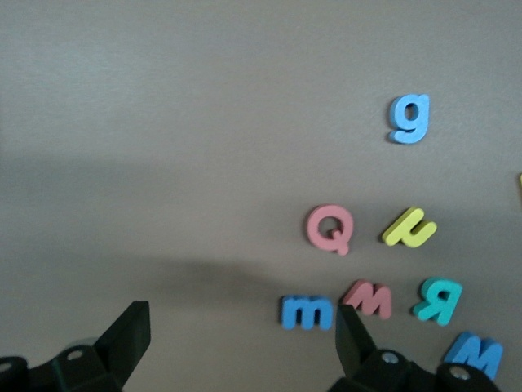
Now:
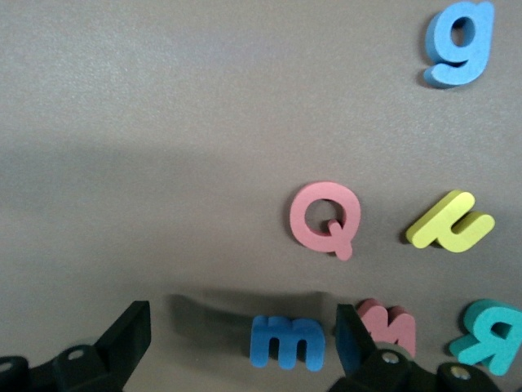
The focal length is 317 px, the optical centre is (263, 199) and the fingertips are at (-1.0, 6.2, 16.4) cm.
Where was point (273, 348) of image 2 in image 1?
[298, 315]
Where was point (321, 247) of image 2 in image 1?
[328, 247]
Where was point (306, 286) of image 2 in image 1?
[319, 272]
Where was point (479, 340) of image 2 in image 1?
[430, 303]
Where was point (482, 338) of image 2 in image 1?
[432, 302]
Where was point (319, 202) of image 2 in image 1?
[326, 218]
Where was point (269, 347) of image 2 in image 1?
[296, 315]
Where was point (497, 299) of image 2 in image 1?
[441, 276]
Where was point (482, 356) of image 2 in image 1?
[433, 313]
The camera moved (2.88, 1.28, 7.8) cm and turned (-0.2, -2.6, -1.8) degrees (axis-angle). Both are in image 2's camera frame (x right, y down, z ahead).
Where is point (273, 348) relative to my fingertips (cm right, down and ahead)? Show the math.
In image 1: (298, 315)
Lens distortion: small
Without the rotation = (298, 315) rotated by (0.2, 2.6, 1.8) degrees = (309, 316)
Shift in x = 309 − 273 = 36 px
Pixels from centre = 309 − 263 = 46 px
Depth = (focal length × move right − pixels from centre × move ahead) ÷ shift = (317 × 2.88 − 46 × 7.8) ÷ 36 = (912.96 − 358.8) ÷ 36 = 554.16 ÷ 36 = 15.4 cm
Right of the camera = (x − centre x) × depth ÷ focal length = (273 − 263) × 15.4 ÷ 317 = 0.5 cm
Down from the camera = (y − centre y) × depth ÷ focal length = (348 − 199) × 15.4 ÷ 317 = 7.2 cm
Offset = (right, down, depth) − fingertips = (0.5, 7.2, 15.4) − (-1.0, 6.2, 16.4) = (1.5, 1.0, -1.0) cm
If I closed now, would that point be between the fingertips? yes
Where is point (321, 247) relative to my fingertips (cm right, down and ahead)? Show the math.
In image 1: (328, 247)
Lens distortion: small
Without the rotation = (328, 247) rotated by (0.2, 2.6, 1.8) degrees = (342, 249)
Shift in x = 342 − 321 = 21 px
Pixels from centre = 342 − 263 = 79 px
Depth = (focal length × move right − pixels from centre × move ahead) ÷ shift = (317 × 2.88 − 79 × 7.8) ÷ 21 = (912.96 − 616.2) ÷ 21 = 296.76 ÷ 21 = 14.1 cm
Right of the camera = (x − centre x) × depth ÷ focal length = (321 − 263) × 14.1 ÷ 317 = 2.6 cm
Down from the camera = (y − centre y) × depth ÷ focal length = (247 − 199) × 14.1 ÷ 317 = 2.1 cm
Offset = (right, down, depth) − fingertips = (2.6, 2.1, 14.1) − (-1.0, 6.2, 16.4) = (3.6, -4.1, -2.3) cm
If I closed now, would that point be between the fingertips? no
